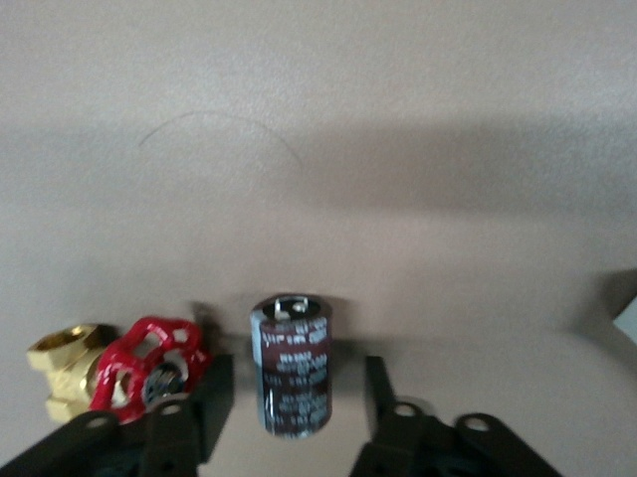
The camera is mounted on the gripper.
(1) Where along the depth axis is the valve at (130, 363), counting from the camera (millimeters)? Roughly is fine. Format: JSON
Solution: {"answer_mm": 130}
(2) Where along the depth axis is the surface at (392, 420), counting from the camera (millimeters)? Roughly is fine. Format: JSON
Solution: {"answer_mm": 110}
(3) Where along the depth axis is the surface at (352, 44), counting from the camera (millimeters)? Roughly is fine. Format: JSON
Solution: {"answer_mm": 130}
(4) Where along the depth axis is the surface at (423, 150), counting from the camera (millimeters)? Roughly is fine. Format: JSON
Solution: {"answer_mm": 135}
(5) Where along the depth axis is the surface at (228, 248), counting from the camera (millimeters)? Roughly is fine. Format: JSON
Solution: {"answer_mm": 156}
